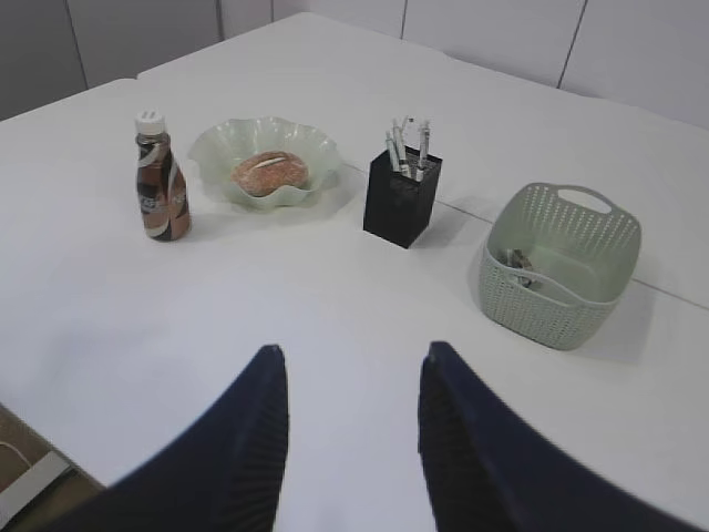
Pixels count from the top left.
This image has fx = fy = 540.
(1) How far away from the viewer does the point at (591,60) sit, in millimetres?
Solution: Around 1172 millimetres.
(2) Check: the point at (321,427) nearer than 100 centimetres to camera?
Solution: yes
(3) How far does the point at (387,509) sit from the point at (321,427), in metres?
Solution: My estimate is 0.094 metres.
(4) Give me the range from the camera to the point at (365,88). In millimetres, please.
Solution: It's 1128 millimetres away.
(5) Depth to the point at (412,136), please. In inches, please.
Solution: About 28.8 inches.
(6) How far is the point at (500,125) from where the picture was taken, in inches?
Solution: 41.2 inches or so.
